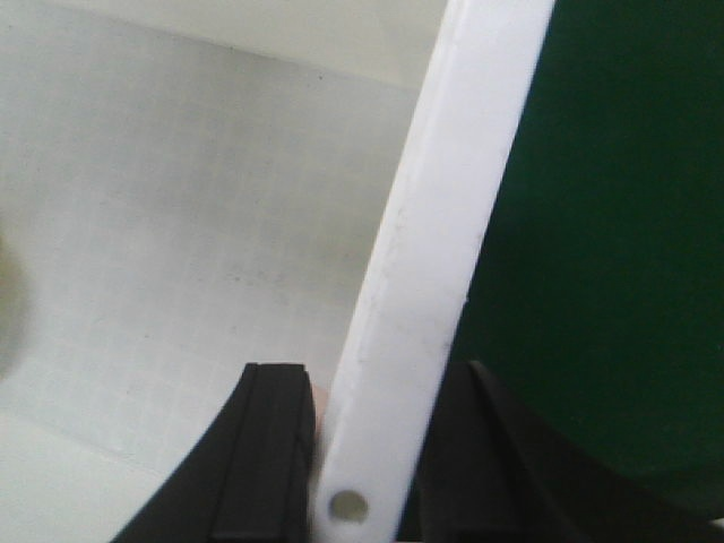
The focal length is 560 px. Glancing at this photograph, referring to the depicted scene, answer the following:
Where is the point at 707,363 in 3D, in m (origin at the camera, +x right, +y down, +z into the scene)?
(0.198, 0.063, 0.323)

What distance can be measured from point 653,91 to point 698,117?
0.100 feet

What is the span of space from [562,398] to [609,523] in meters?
0.286

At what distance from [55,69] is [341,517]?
36.0 cm

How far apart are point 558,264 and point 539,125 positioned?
0.089 m

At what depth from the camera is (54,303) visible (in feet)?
1.134

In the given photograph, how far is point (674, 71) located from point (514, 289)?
0.167 metres

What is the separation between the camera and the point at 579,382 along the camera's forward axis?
343 millimetres

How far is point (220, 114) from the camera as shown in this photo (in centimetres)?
33.6

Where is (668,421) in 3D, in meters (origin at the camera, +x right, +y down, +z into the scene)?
(0.178, 0.098, 0.327)

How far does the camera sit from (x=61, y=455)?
0.318 meters

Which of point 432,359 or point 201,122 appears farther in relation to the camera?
point 201,122

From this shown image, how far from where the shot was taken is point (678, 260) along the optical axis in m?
0.337

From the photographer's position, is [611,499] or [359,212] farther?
[359,212]

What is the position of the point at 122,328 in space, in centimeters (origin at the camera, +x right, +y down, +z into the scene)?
(-14.4, 4.6, 33.9)

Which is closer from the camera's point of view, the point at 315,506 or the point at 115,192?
the point at 315,506

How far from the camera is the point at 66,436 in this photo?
0.329 meters

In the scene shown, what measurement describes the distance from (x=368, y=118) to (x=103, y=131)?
165mm

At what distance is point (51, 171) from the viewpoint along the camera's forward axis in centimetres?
35.2

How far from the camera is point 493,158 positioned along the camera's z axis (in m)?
0.098

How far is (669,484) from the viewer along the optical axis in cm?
32.1
